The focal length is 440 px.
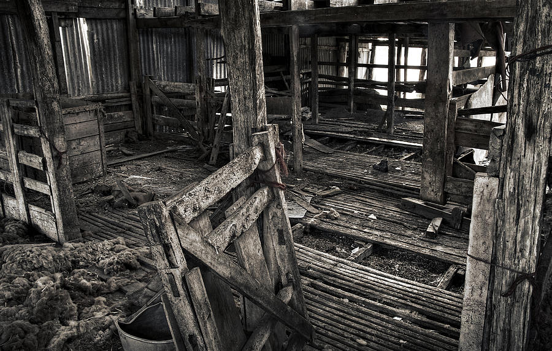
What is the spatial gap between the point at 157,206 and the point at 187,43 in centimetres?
1175

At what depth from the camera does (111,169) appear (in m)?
9.53

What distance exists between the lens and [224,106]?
936 cm

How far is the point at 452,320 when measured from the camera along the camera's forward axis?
4.29 meters

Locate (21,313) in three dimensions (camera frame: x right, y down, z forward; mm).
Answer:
(-2417, 1306, 4215)

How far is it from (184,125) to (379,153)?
471 cm

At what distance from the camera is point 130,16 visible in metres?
11.9

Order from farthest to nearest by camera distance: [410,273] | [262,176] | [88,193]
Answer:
[88,193]
[410,273]
[262,176]

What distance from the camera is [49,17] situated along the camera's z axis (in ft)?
34.2

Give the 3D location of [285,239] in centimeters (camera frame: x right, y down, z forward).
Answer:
(8, 53, 371)

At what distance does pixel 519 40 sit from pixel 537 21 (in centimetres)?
14

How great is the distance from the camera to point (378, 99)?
13914 mm

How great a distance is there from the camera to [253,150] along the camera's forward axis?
3.38 meters

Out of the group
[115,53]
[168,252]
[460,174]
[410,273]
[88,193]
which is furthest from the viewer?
[115,53]

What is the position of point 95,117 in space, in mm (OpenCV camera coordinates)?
(-3397, -1088, 8367)

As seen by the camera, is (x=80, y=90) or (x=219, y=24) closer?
(x=219, y=24)

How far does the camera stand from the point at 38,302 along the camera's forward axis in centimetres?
438

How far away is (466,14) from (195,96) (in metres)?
6.59

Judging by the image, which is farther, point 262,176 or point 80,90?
point 80,90

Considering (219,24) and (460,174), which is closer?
(460,174)

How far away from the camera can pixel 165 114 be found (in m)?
12.6

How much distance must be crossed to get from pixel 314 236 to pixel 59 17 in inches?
334

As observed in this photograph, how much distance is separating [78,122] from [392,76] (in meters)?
8.01
